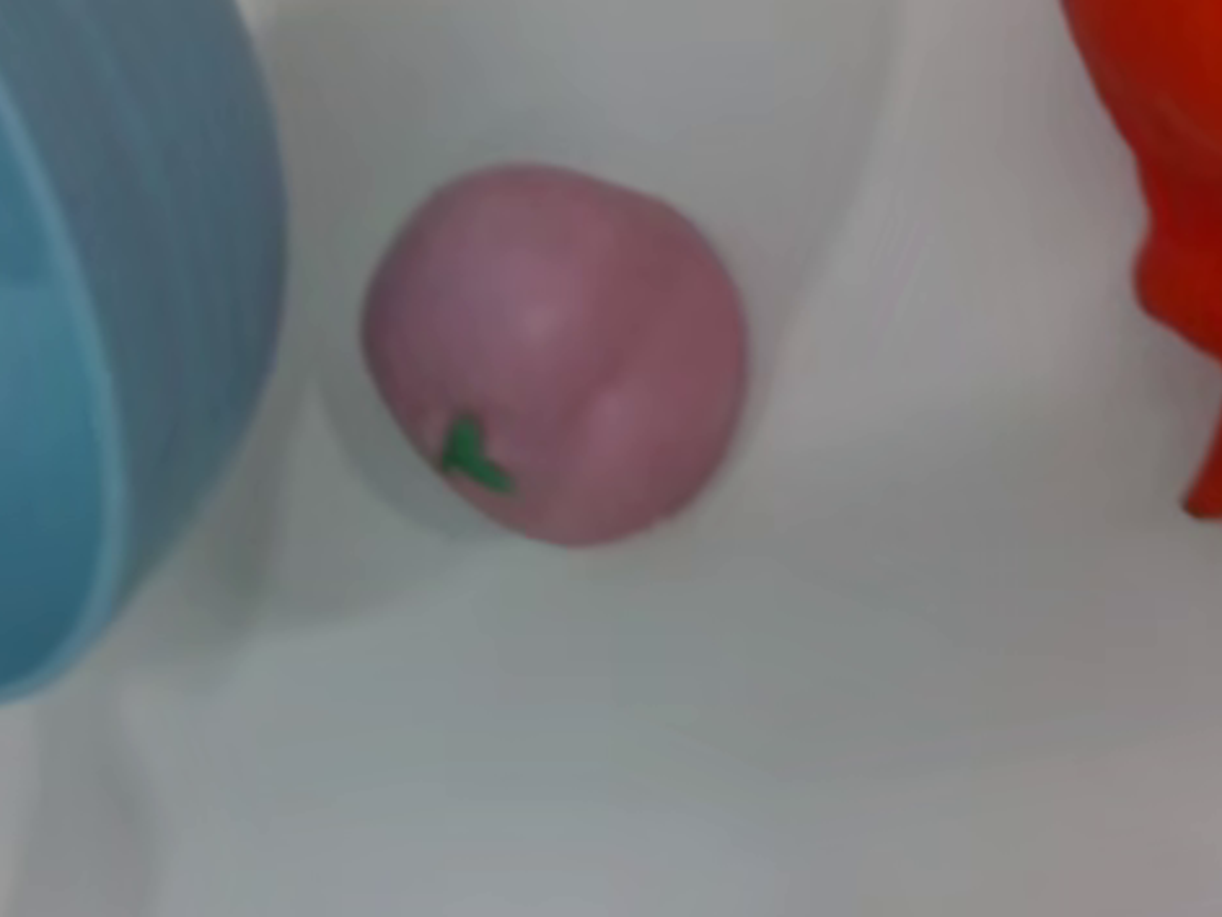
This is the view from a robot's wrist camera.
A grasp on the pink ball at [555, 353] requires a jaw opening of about 2.5 in.
